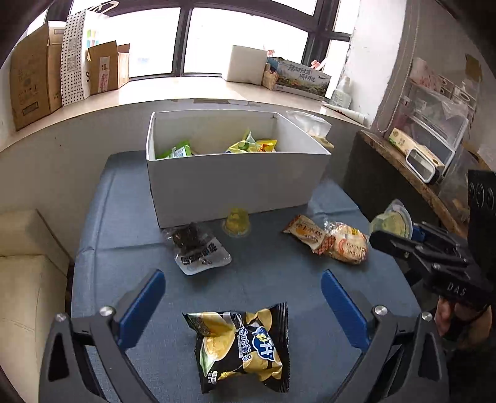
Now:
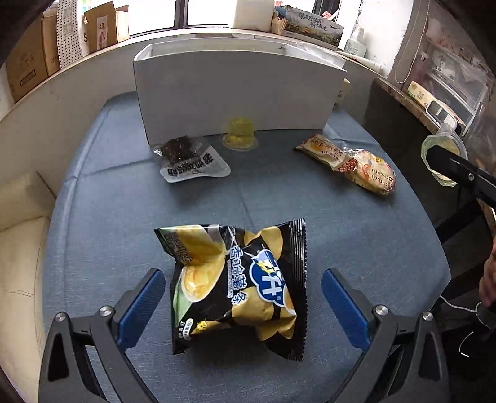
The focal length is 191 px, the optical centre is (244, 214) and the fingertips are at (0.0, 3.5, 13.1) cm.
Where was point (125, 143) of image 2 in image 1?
[136, 220]
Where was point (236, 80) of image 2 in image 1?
[234, 178]
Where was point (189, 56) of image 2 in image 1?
[194, 159]
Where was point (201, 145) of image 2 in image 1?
[206, 236]
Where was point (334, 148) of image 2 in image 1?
[315, 230]
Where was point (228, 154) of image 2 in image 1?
[228, 241]
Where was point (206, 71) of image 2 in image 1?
[210, 173]
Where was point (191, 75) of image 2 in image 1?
[197, 176]
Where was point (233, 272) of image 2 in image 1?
[242, 343]
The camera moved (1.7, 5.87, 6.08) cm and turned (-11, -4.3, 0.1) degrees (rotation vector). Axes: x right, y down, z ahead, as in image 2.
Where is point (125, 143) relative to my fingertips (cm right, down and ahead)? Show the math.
Same point in image 1: (136, 220)
Lens distortion: too large to triangulate
Depth ≈ 22.0 cm
Right of the camera ≈ -17.2 cm
Down from the camera ≈ -10.3 cm
Offset = (right, down, depth) - fingertips = (-17.2, -10.3, 22.0) - (0.0, 3.5, 13.1) = (-17.2, -13.8, 8.9) cm
Between the fingers? no
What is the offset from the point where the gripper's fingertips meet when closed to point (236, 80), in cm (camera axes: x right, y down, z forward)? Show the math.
Same point in image 1: (234, 178)
Lens distortion: too large to triangulate
Depth ≈ 18.1 cm
Right of the camera ≈ -1.0 cm
Down from the camera ≈ -15.6 cm
Offset = (right, down, depth) - fingertips = (-1.0, -15.6, 18.1) - (0.0, 3.5, 13.1) = (-1.0, -19.1, 5.0) cm
Between the fingers? no
